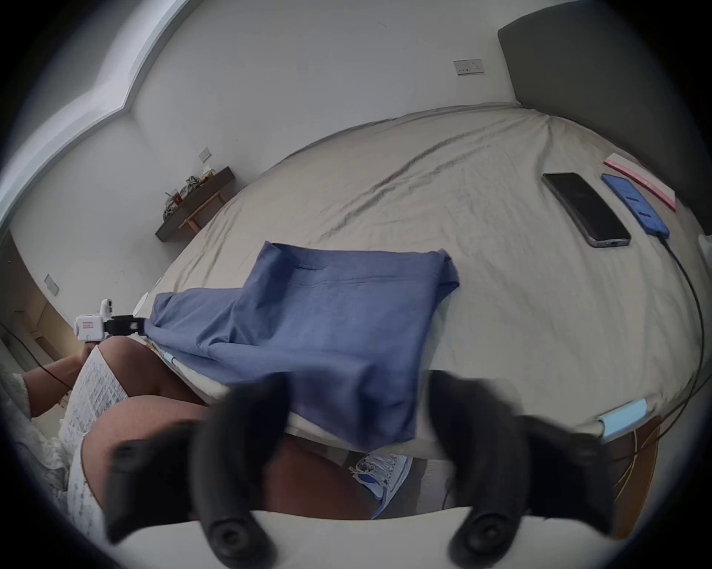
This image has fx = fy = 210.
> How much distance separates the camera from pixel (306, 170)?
That's 0.710 m.
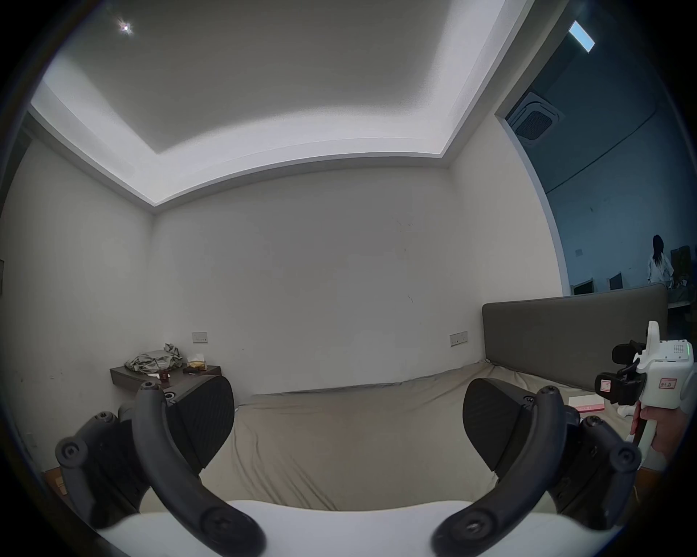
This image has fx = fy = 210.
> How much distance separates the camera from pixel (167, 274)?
That's 1.504 m.
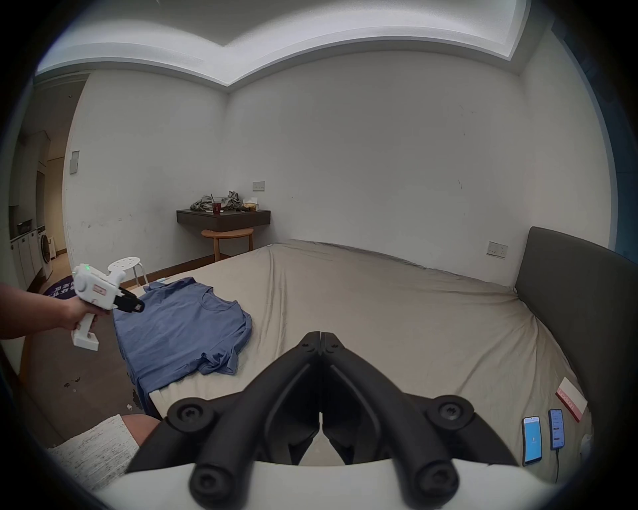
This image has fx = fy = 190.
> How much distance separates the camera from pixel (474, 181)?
That's 0.951 m.
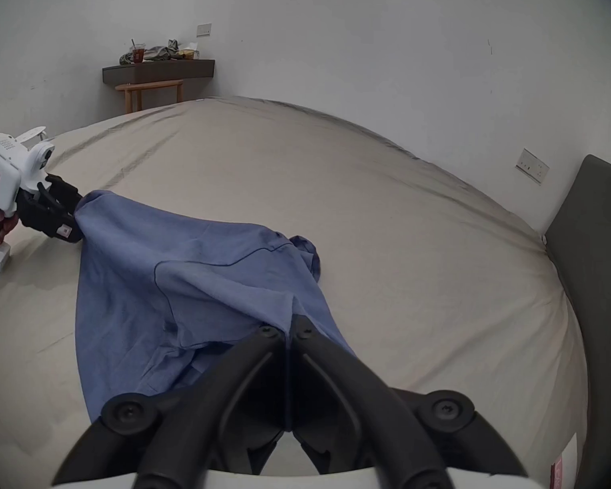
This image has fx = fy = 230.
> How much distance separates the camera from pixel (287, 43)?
That's 0.911 m.
